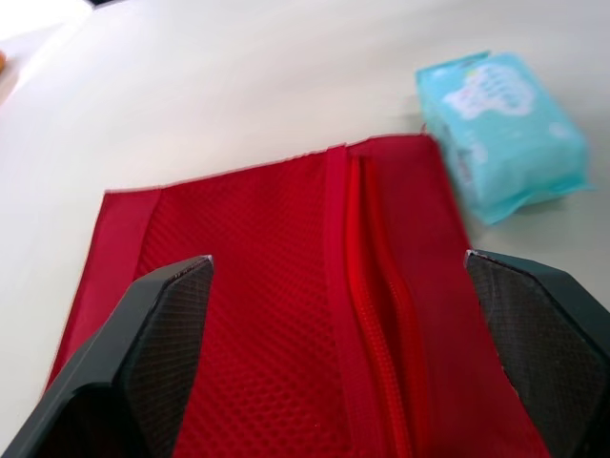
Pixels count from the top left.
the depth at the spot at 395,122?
It's roughly 21 cm from the lens.
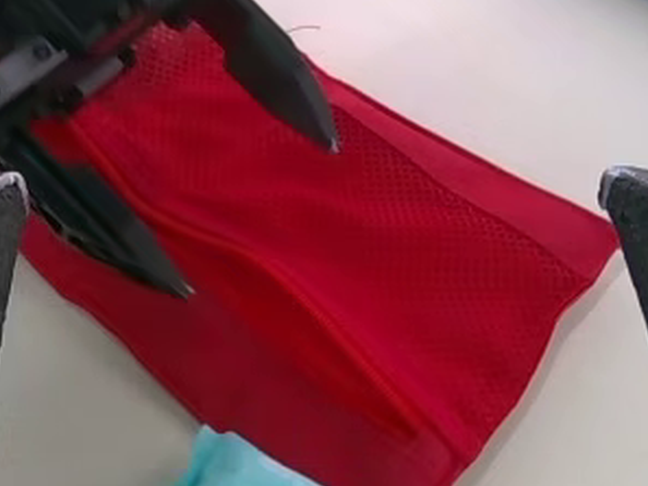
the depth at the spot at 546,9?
It's roughly 50 cm from the lens.
